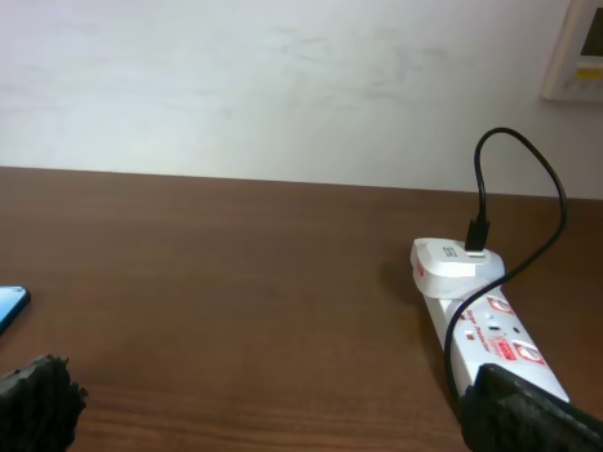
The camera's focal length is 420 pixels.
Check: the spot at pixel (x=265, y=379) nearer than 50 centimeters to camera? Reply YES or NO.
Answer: YES
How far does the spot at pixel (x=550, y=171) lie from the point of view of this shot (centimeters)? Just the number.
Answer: 55.7
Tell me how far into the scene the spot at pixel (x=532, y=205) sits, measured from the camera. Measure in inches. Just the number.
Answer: 24.3
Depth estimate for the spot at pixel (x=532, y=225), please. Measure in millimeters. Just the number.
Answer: 562
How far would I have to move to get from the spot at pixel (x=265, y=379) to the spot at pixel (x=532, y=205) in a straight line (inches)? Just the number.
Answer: 19.4
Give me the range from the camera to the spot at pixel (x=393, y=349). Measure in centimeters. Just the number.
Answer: 34.5
